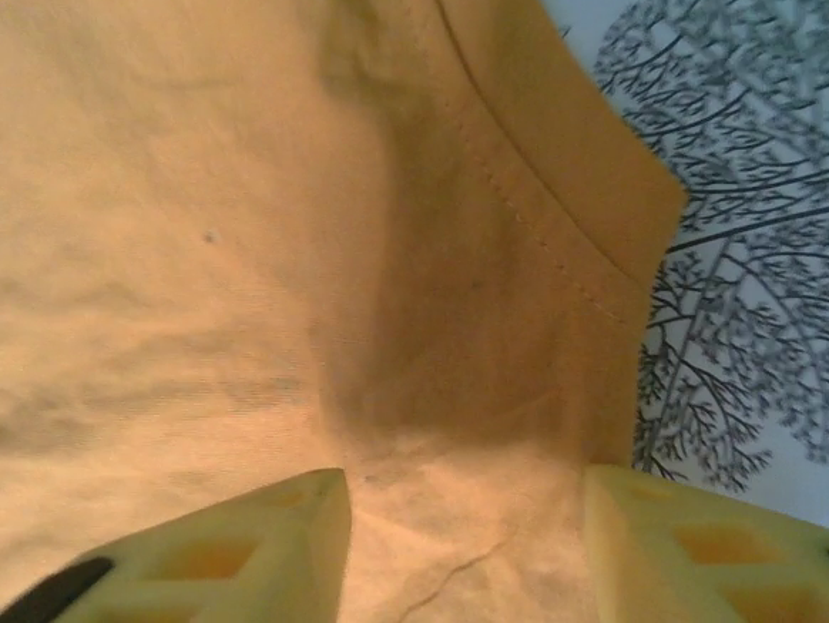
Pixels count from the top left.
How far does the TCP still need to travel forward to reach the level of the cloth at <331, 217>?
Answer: 1.4 in
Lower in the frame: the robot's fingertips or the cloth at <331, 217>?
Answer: the robot's fingertips
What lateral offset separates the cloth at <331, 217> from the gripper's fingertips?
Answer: left 1.0 in
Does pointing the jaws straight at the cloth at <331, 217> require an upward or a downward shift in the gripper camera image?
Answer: up
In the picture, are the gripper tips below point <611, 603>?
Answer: no
